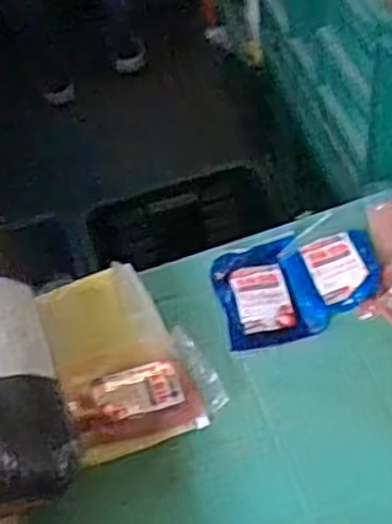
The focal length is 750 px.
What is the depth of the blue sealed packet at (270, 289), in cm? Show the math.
Opposite edges: (254, 245), (284, 344)
Real size ≈ 10.1 cm
Size in the image = sqrt((284 - 254)^2 + (344 - 245)^2) = 103 px
Depth = focal length * real size / size in the image = 750 * 10.1 / 103 = 73.5 cm
